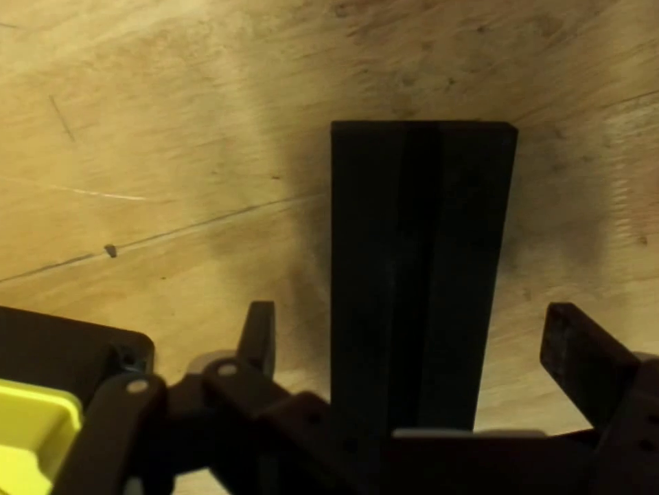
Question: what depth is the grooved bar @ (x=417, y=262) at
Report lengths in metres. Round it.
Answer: 0.19 metres

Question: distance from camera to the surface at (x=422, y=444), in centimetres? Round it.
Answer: 8 centimetres

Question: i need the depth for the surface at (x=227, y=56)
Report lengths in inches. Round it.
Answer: 7 inches

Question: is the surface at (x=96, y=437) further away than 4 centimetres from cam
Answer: yes

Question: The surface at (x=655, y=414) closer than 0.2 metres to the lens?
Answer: yes

